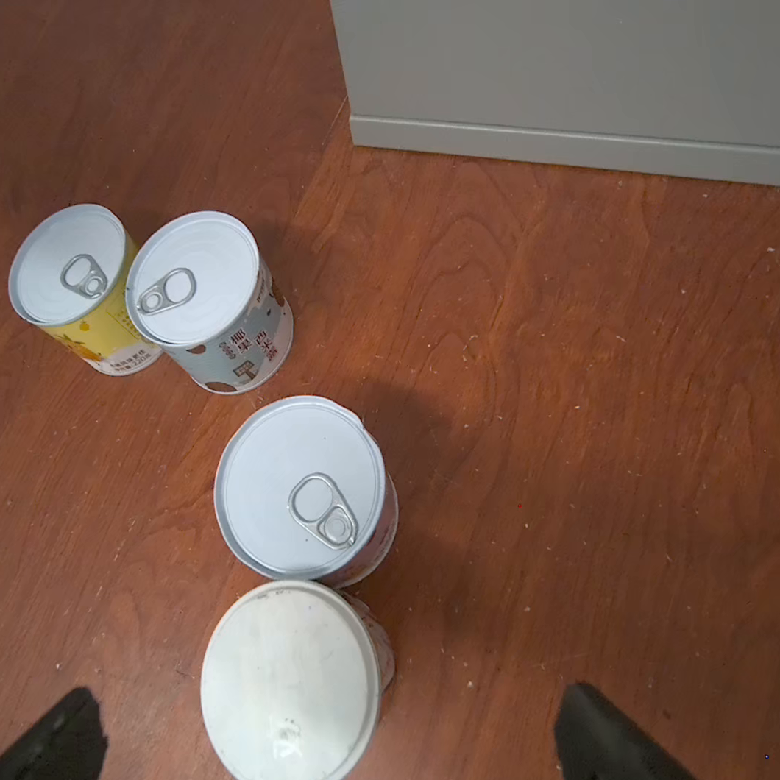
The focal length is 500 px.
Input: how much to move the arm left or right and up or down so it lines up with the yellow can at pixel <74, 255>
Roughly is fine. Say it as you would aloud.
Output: Left by fourteen centimetres, up by four centimetres
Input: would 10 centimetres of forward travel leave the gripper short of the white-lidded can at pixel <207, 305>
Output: Yes
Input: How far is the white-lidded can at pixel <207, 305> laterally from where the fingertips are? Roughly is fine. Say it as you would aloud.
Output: Left by six centimetres
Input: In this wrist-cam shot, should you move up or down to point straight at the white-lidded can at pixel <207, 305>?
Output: Up
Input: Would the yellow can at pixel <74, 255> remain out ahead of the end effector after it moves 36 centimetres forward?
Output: No
